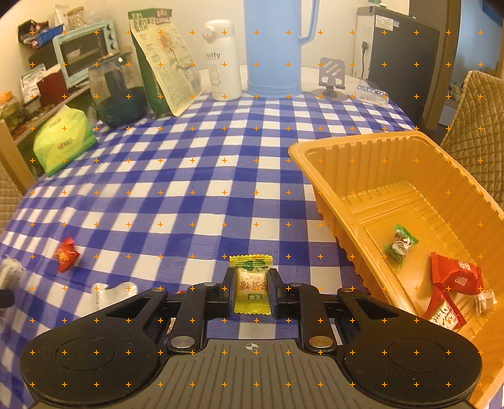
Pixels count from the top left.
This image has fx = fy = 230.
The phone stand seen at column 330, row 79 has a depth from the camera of 44.0 cm.
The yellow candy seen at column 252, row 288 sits 13.0 cm from the camera.
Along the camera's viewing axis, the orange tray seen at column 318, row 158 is 22.0 cm out.
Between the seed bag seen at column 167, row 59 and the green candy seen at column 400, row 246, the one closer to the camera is the green candy.
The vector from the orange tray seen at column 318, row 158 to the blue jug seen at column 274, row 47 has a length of 34.4 cm.
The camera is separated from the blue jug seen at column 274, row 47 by 39.6 cm.
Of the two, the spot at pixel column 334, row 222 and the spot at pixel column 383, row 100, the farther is the spot at pixel column 383, row 100.
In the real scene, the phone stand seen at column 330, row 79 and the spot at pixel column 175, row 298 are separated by 53.5 cm, point to point.
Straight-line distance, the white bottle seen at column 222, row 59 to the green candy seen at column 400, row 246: 45.4 cm.
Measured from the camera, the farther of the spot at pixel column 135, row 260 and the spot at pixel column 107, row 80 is the spot at pixel column 107, row 80.
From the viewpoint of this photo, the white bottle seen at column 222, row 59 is 40.1 cm away.
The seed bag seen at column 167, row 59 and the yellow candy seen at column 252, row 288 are 50.0 cm apart.
